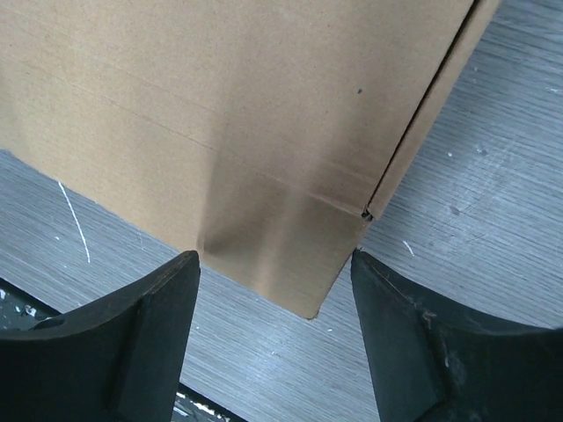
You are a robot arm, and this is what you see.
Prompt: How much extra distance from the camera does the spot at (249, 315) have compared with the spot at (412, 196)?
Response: The spot at (249, 315) is 5.2cm farther back.

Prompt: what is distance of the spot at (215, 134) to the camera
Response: 12.4cm, roughly.

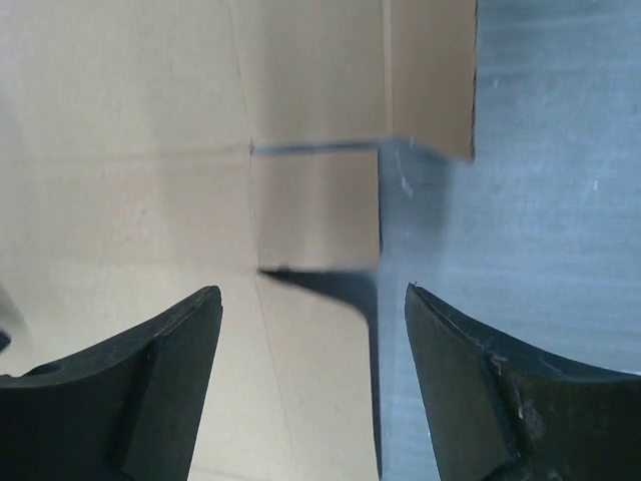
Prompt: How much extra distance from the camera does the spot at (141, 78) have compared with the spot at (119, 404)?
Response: The spot at (141, 78) is 10.6cm farther back.

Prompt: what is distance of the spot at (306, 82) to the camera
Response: 16.3cm, roughly.

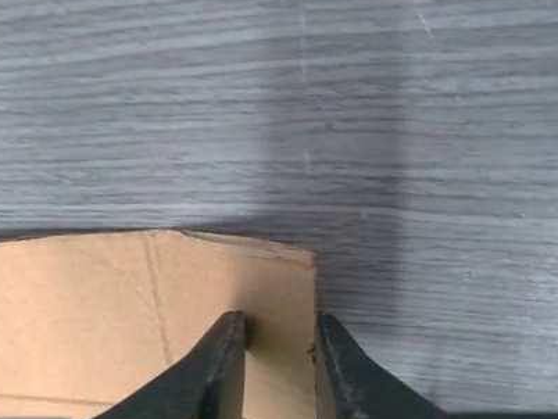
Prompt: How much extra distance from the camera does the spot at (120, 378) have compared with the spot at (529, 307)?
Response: The spot at (120, 378) is 3.8cm farther back.

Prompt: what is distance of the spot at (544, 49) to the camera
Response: 12.4cm, roughly.

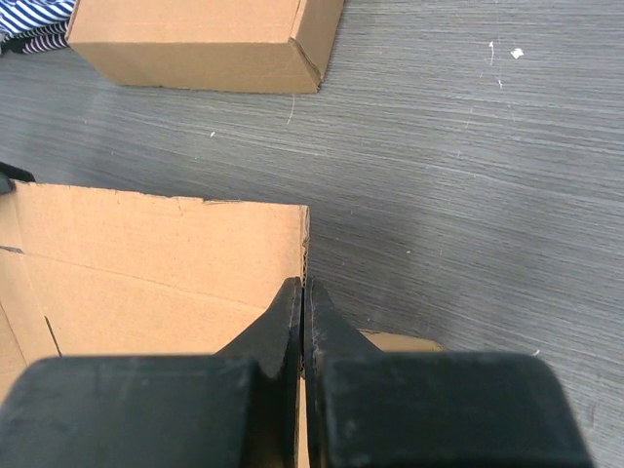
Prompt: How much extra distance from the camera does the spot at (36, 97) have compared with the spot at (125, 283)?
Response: The spot at (36, 97) is 23.5cm farther back.

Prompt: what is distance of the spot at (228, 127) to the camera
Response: 36.0cm, roughly.

